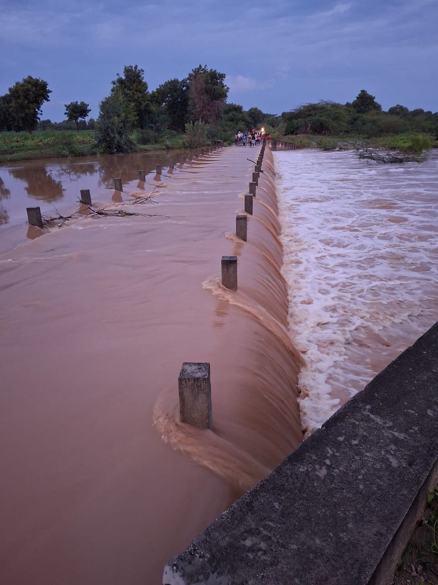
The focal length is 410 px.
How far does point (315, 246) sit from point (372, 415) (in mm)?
7754

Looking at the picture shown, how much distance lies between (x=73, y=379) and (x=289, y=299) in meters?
4.27

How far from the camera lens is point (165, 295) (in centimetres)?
495

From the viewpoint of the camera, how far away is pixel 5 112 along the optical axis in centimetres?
5444

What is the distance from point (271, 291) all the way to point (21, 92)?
4597 centimetres

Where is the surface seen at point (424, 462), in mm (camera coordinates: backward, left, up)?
(-1903, -966, -795)

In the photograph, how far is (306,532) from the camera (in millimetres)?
1574

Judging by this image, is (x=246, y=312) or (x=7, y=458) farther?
(x=246, y=312)

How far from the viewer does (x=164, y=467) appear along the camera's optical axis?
2.38 meters

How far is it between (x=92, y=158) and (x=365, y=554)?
32.1m

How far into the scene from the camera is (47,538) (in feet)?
6.56

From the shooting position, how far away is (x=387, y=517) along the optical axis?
1638 mm

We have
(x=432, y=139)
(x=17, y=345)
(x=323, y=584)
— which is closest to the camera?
(x=323, y=584)

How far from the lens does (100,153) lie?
32781 mm

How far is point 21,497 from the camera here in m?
2.24

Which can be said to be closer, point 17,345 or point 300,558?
point 300,558

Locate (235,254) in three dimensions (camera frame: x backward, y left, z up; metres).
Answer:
(-6.48, -0.26, 0.61)

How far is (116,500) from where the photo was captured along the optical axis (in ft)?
7.19

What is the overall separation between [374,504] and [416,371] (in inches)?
46.9

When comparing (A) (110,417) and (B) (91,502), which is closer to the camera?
(B) (91,502)

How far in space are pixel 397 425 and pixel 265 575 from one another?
111 cm

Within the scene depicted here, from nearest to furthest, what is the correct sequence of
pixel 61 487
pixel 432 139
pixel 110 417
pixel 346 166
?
1. pixel 61 487
2. pixel 110 417
3. pixel 346 166
4. pixel 432 139

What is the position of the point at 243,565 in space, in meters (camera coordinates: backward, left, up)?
(-1.45, -0.09, -0.97)
